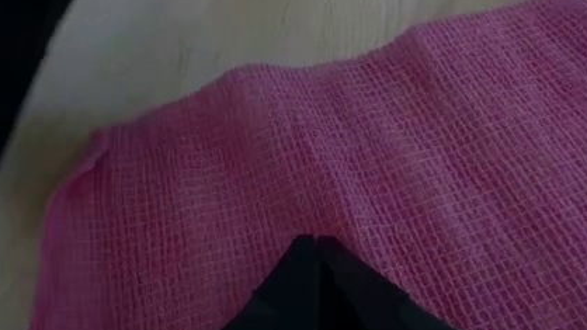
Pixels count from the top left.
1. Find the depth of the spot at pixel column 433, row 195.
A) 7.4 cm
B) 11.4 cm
B)
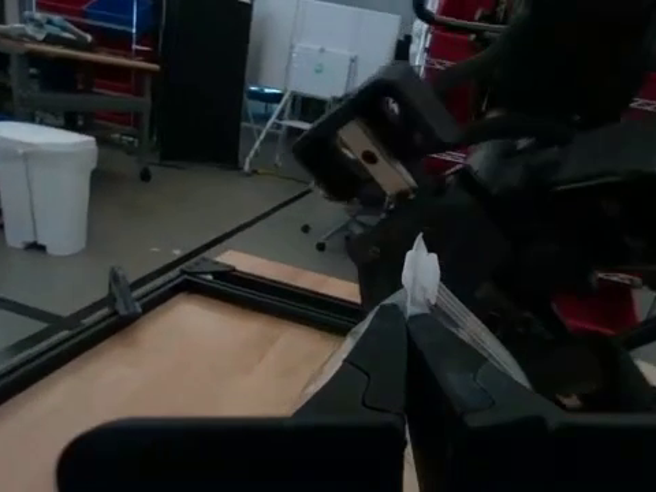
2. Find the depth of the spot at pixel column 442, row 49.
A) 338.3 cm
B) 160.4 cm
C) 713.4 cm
B)
